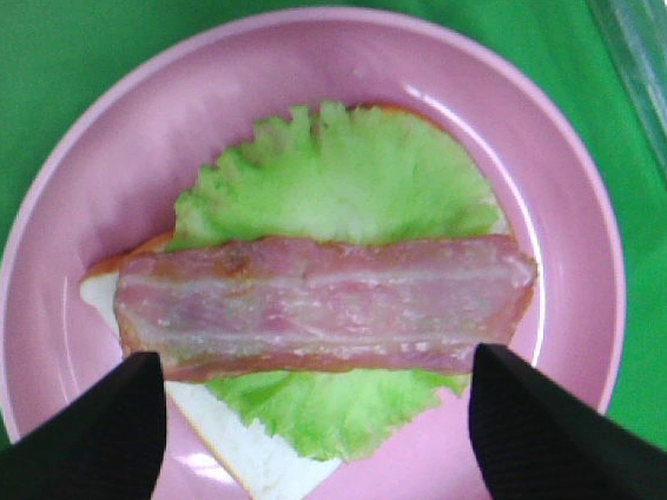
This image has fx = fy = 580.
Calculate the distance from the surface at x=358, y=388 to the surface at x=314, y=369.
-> 2.0 cm
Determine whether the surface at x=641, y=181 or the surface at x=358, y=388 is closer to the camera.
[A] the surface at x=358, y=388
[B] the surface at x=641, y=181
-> A
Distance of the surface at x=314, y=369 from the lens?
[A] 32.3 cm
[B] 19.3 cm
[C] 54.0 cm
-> B
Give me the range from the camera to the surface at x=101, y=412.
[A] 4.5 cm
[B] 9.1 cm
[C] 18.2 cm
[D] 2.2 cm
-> B
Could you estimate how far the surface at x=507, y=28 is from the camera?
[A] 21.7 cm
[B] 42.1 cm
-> A
